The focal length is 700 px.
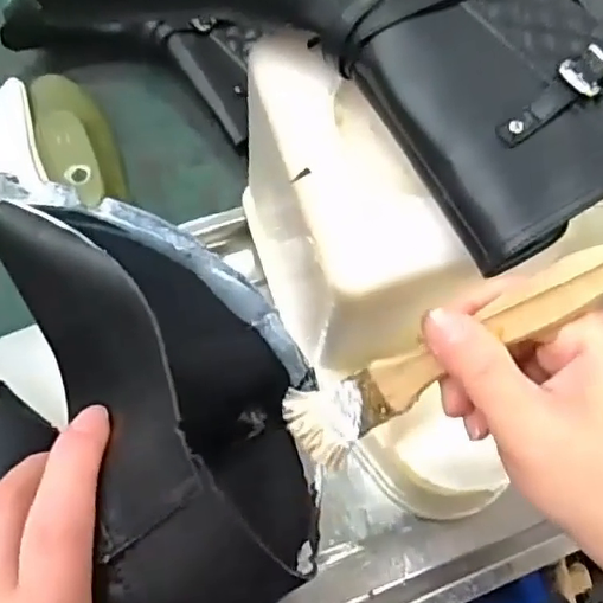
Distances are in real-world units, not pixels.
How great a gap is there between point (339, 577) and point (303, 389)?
17.0 centimetres

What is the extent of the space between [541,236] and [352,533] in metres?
0.22

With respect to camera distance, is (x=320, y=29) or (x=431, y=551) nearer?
(x=320, y=29)

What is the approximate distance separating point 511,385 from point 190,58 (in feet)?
1.50

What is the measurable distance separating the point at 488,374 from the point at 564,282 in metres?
0.04

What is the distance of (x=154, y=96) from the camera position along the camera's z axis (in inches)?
24.33

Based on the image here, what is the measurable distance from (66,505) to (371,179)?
7.58 inches

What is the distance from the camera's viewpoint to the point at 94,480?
8.29 inches

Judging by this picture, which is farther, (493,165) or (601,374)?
(493,165)

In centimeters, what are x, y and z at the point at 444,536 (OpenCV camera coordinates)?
(8.5, 14.0, 40.9)

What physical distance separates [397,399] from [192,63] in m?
0.42

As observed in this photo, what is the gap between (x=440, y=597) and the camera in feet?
1.25

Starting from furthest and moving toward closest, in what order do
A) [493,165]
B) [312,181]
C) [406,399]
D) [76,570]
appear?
[312,181] → [493,165] → [406,399] → [76,570]

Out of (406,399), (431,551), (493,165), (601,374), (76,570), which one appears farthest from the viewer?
(431,551)

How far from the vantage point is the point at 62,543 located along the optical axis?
203 mm

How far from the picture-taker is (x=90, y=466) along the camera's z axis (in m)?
0.21

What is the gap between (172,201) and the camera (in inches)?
22.36

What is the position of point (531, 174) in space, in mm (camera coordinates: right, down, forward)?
(93, -51, 283)

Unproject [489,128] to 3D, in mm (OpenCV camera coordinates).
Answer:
(79, -72, 292)

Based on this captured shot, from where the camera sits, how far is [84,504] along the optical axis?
208 millimetres

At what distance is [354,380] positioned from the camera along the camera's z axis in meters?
0.27

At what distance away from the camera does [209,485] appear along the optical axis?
19.8cm

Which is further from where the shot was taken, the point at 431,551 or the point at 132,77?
the point at 132,77
